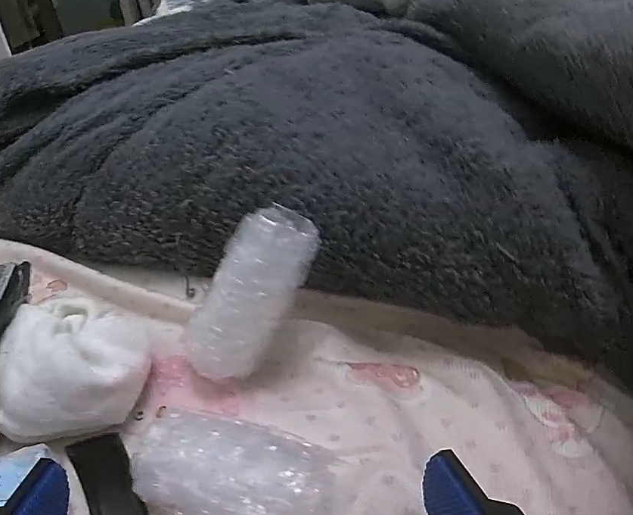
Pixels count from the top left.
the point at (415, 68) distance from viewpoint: 213 mm
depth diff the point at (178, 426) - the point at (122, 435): -24 mm
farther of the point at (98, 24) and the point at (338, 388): the point at (98, 24)
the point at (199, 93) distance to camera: 231 mm
